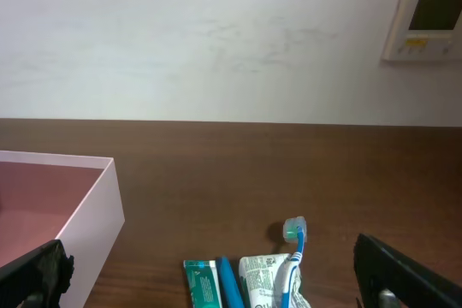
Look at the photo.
Operator: Teleop check — nudging the hand 20 cm forward, would it still be short of the toothpaste tube @ (200, 269)? (Y/N)
Robot: N
Operator: Vertical offset of the toothpaste tube @ (200, 269) w.r.t. gripper axis, tool frame. Answer in centimeters.
Robot: down 14.9 cm
